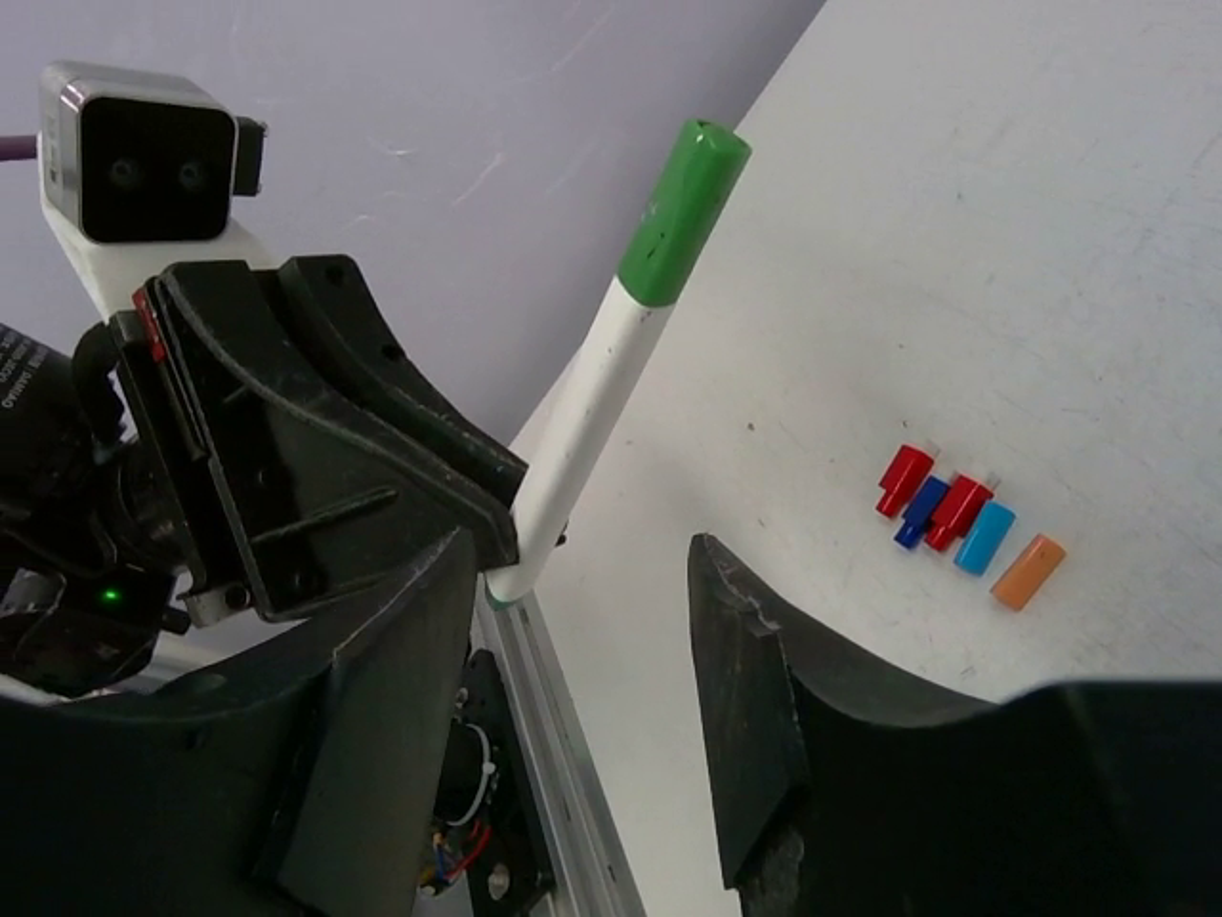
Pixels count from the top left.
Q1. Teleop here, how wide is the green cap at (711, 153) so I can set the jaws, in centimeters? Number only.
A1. 1.1

